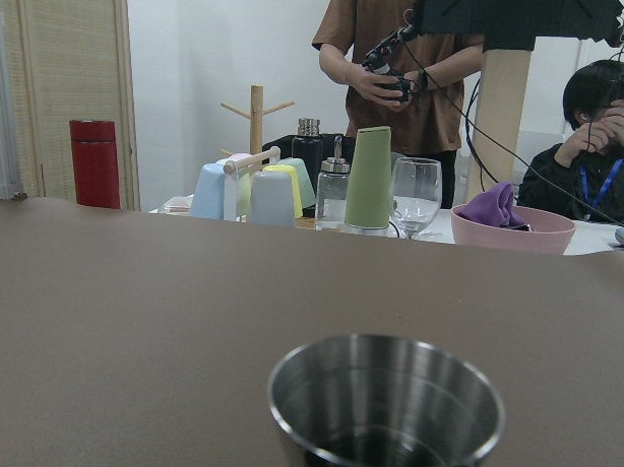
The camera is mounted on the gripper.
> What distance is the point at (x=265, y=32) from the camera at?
About 2.39 m.
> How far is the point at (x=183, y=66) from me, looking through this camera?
The point at (x=183, y=66) sits about 2.50 m away.
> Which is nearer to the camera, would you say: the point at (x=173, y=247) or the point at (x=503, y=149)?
Going with the point at (x=173, y=247).
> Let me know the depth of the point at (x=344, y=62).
Close to 1.46 m.
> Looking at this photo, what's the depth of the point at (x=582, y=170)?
I'd say 1.31 m.
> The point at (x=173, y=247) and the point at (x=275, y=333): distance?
Looks like 0.23 m.
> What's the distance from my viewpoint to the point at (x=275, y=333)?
It's roughly 0.35 m from the lens.
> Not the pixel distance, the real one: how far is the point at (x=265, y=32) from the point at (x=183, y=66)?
They're about 0.48 m apart.
